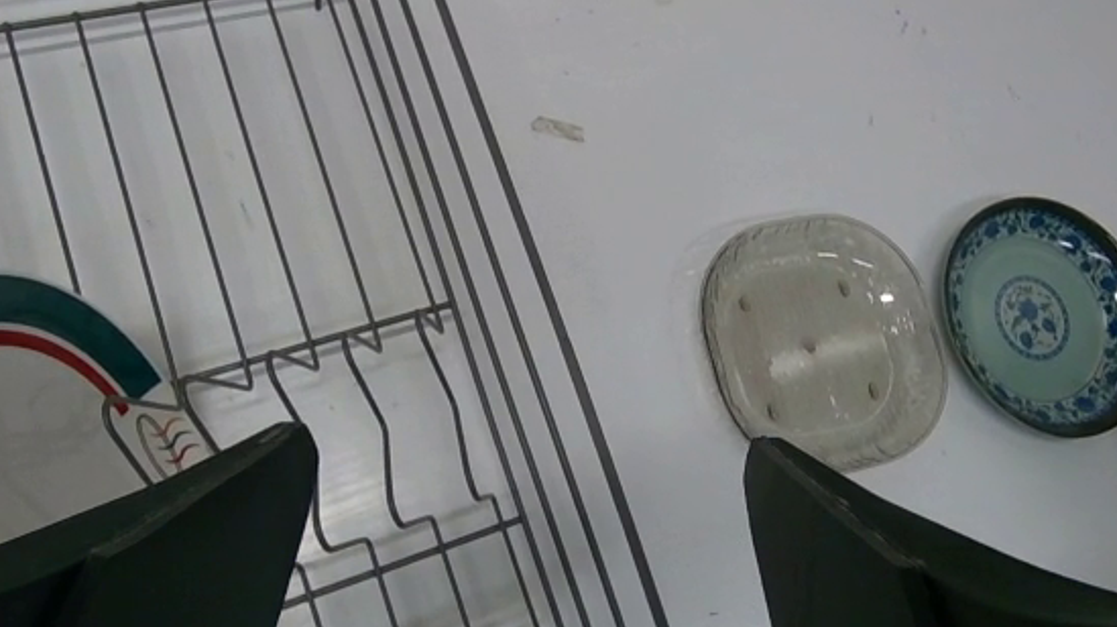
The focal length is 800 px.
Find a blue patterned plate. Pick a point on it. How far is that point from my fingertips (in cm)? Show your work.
Where the fingertips would meet: at (524, 447), depth ≈ 14.9 cm
Blue patterned plate: at (1048, 300), depth ≈ 49.7 cm
Forward = object depth − fingertip depth = 49.7 − 14.9 = 34.8 cm
Right of the fingertips ≈ 31.4 cm
Down from the fingertips ≈ -5.2 cm
Distance = √(forward² + right² + down²) = √(34.8² + 31.4² + (-5.2)²) = 47.2 cm
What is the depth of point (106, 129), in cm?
39.6
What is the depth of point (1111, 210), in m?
0.530
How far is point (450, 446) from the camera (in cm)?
40.0
